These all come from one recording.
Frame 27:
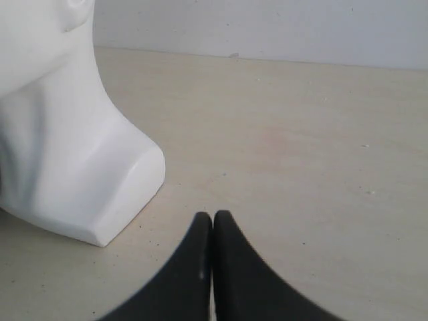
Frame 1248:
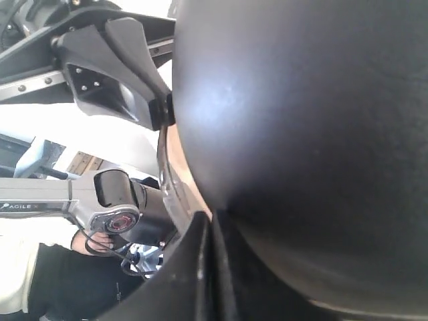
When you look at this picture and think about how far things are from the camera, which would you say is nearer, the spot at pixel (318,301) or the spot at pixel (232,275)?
The spot at pixel (232,275)
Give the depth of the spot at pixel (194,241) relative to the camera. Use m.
0.092 m
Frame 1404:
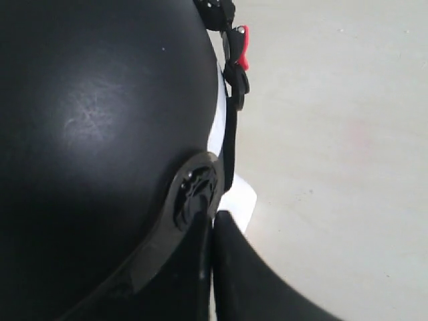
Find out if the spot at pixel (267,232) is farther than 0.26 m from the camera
Yep
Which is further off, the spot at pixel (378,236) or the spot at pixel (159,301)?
The spot at pixel (378,236)
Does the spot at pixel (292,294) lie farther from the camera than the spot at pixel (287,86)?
Nope
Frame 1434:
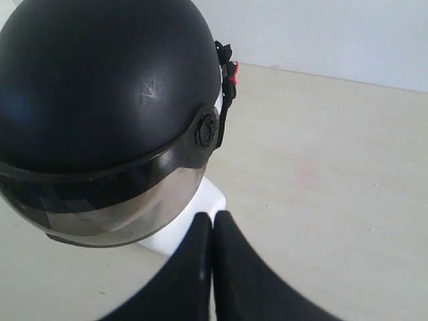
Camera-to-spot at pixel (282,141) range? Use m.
0.648 m
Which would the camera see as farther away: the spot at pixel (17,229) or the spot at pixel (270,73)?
The spot at pixel (270,73)
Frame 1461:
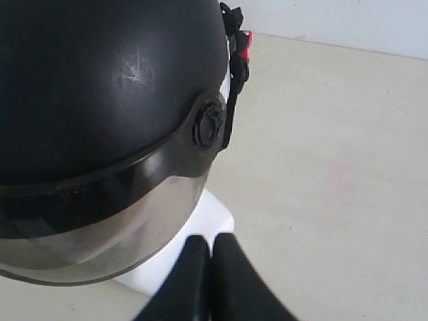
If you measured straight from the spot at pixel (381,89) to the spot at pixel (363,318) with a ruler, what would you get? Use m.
0.349 m
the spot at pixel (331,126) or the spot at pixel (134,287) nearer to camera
The spot at pixel (134,287)
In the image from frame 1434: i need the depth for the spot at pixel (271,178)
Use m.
0.598 m
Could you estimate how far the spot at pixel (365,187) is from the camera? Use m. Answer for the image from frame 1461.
0.589 m
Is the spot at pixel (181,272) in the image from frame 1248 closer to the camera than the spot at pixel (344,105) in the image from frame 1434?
Yep
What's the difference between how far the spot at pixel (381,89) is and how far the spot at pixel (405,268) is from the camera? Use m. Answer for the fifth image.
0.165 m
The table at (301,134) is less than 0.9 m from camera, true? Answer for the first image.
Yep
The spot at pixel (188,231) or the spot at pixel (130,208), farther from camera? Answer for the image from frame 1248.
The spot at pixel (130,208)
